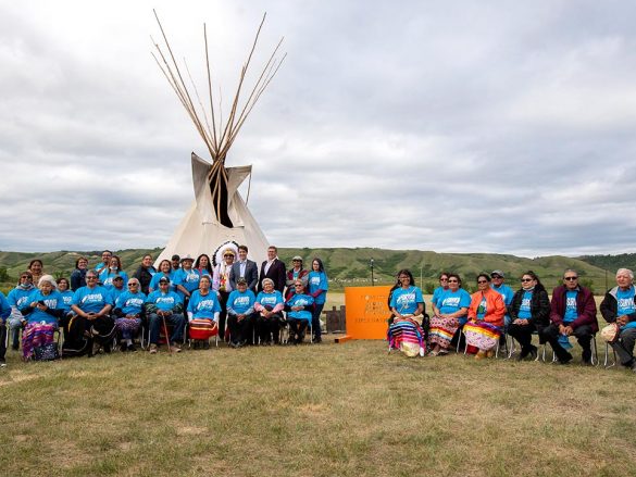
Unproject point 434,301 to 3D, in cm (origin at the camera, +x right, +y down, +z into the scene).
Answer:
(184, 100, 863)

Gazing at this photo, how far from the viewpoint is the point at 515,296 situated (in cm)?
782

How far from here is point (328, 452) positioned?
143 inches

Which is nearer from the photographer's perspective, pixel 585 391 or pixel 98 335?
pixel 585 391

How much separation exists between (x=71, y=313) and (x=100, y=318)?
1.44 feet

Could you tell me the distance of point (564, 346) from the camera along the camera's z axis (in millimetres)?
7164

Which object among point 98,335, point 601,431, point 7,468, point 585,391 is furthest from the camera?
point 98,335

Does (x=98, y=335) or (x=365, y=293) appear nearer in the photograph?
(x=98, y=335)

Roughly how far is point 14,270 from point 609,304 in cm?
7238

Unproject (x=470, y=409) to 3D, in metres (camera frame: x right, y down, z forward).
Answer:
(1.32, 1.48, 4.71)

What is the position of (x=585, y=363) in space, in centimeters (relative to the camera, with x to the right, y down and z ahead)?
(349, 163, 707)

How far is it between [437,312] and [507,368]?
189 cm

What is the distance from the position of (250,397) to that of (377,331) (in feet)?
18.1

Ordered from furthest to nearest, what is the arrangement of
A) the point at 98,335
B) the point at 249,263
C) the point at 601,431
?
the point at 249,263 → the point at 98,335 → the point at 601,431

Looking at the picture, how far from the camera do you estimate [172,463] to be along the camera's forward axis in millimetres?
3473

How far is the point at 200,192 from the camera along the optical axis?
11623mm

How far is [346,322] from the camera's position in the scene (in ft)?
35.1

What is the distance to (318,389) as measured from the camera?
5403mm

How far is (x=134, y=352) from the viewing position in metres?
8.27

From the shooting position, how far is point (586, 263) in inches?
3048

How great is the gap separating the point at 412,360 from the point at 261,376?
231 cm

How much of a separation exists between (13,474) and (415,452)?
2.50 metres
